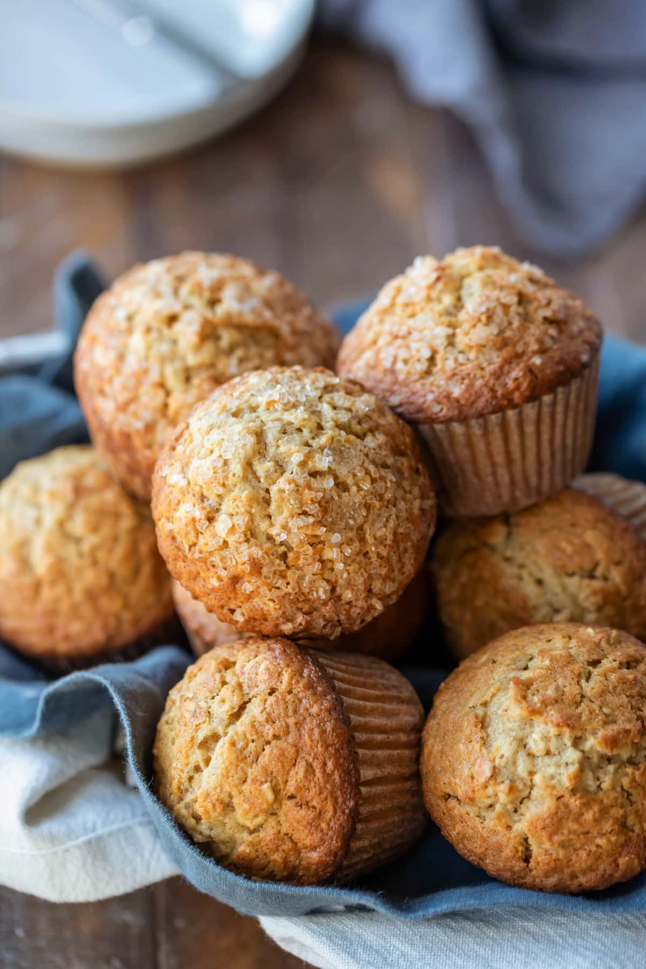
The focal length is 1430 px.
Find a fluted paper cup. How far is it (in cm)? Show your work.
Location: (513, 450)
Edges: (438, 489), (595, 410)
Size in pixels = √((595 − 438)² + (489 − 410)²) = 176 px
Actual size ≈ 5.3 cm
Depth = focal length × actual size / size in pixels = 1430 × 5.3 / 176 = 43.1 cm
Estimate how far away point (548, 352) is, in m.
0.407
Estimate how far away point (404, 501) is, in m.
0.385
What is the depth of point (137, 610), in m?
0.476
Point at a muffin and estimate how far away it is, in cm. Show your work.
Location: (294, 505)
Edges: (158, 462), (427, 546)
Size in pixels = √((427 − 158)² + (546 − 462)²) = 282 px
Actual size ≈ 7.4 cm
Depth = focal length × actual size / size in pixels = 1430 × 7.4 / 282 = 37.5 cm
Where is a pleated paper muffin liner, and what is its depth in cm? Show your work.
Location: (380, 759)
Edges: (372, 658), (387, 859)
Size in pixels = √((387 − 372)² + (859 − 658)²) = 202 px
Actual size ≈ 5.6 cm
Depth = focal length × actual size / size in pixels = 1430 × 5.6 / 202 = 39.6 cm
